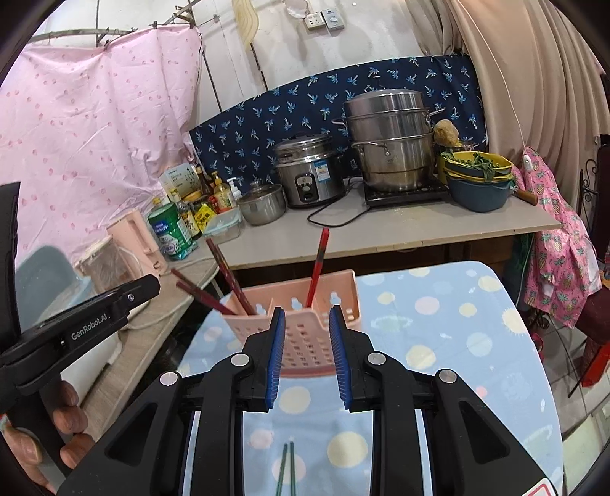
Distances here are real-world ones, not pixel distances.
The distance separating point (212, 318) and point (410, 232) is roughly fifty-four centimetres.
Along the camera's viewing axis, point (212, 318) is fifty-four centimetres out.
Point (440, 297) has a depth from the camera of thirty-nine centimetres.
